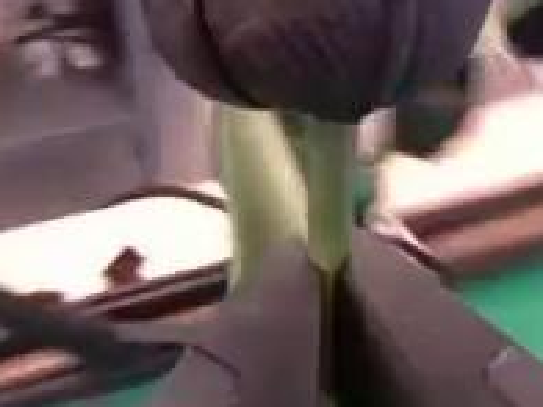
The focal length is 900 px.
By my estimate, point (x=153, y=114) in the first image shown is 200.1 centimeters from the camera.
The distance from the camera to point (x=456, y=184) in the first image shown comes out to 74.0 centimeters.
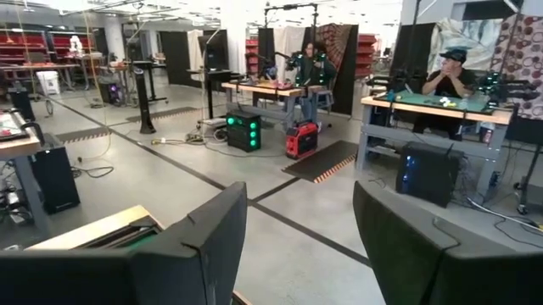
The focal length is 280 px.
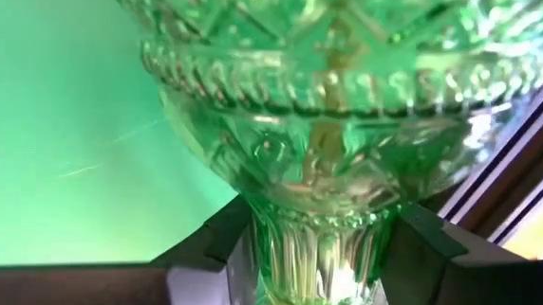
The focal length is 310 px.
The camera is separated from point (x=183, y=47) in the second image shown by 549.9 centimeters.
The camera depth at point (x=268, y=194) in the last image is 6.7 centimeters.
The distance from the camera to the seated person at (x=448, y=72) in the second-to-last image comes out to 272.8 centimeters.
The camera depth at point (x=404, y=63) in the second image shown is 306.6 centimeters.
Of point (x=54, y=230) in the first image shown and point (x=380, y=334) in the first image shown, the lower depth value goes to point (x=380, y=334) in the first image shown.
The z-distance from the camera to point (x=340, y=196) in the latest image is 6.3 centimeters.
